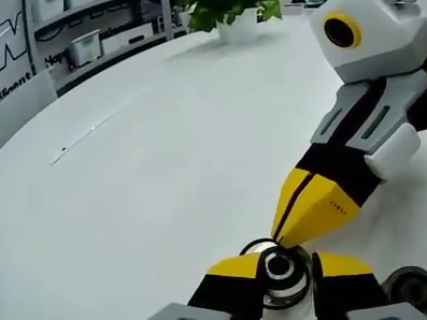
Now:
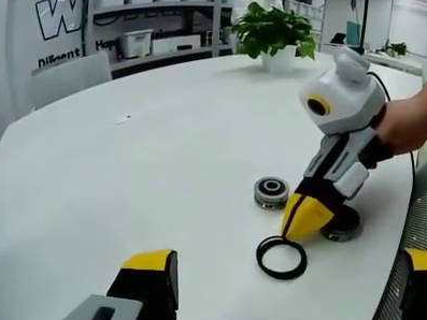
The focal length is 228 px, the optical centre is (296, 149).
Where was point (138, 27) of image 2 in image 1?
[84, 31]
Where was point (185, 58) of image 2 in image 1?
[137, 50]
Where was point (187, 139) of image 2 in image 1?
[130, 170]
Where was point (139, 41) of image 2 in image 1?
[87, 45]
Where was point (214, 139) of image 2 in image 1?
[166, 162]
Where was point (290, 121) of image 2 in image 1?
[271, 106]
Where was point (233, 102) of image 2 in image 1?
[189, 92]
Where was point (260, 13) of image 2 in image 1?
out of view
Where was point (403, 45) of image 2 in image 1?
out of view
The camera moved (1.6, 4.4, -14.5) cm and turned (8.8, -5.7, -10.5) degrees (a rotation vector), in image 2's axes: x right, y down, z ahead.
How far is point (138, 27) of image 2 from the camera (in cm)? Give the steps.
In image 1: (84, 31)
Lens distortion: too large to triangulate
Estimated depth ≈ 186.2 cm
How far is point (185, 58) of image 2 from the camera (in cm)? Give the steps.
In image 1: (137, 50)
Lens distortion: too large to triangulate
Estimated depth ≈ 248.4 cm
